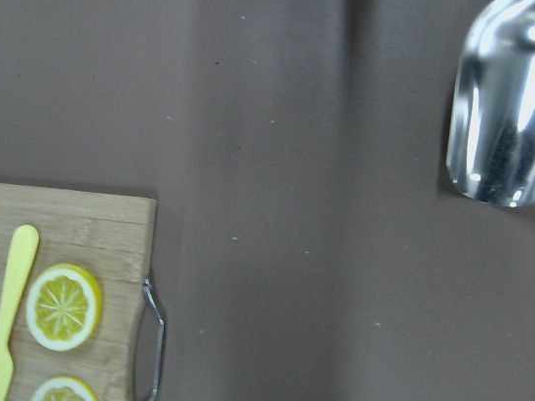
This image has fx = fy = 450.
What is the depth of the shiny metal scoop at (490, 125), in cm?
29.8
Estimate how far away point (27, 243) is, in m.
0.358
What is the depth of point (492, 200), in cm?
30.5
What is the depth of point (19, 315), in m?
0.355
